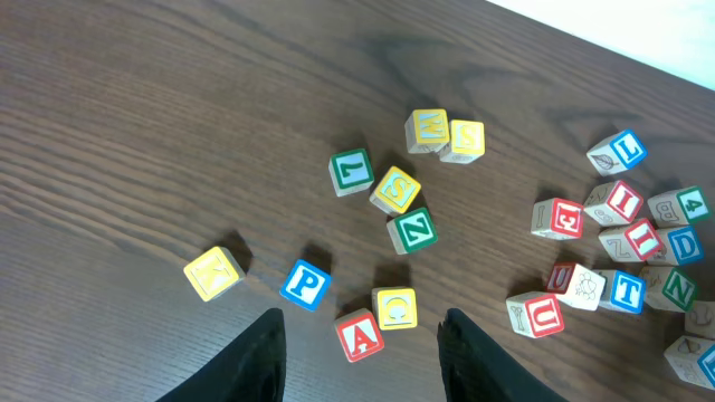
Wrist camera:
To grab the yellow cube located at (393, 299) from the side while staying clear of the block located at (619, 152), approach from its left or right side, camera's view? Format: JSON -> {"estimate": "left"}
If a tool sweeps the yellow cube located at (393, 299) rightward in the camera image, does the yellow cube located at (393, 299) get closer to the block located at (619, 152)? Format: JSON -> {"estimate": "yes"}
